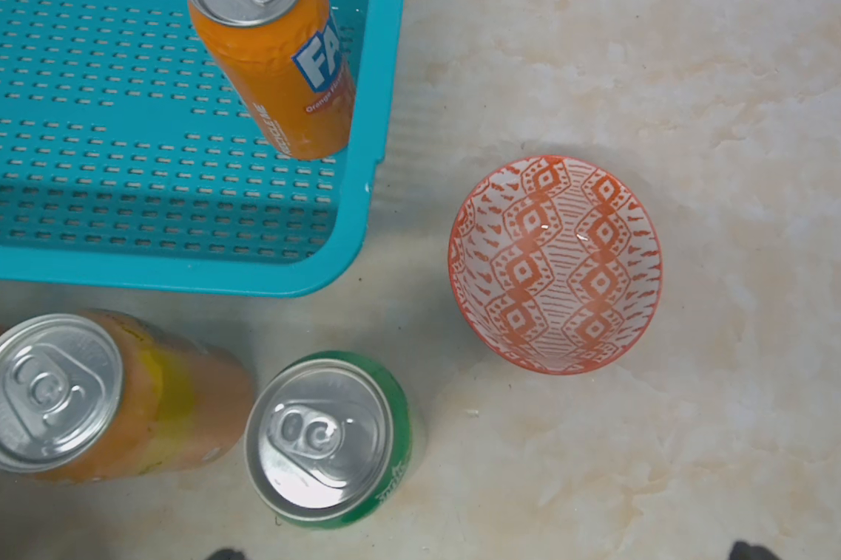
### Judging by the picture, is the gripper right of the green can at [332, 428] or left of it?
right

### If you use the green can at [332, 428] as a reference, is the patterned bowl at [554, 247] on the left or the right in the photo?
right

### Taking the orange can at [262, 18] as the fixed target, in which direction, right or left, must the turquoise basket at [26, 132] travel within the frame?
right

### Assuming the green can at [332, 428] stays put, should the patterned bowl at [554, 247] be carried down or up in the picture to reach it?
down

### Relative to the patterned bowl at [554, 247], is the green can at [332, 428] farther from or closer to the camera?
closer

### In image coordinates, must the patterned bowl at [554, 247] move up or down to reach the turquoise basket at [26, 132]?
up

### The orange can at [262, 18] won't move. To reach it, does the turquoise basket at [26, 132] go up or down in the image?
up

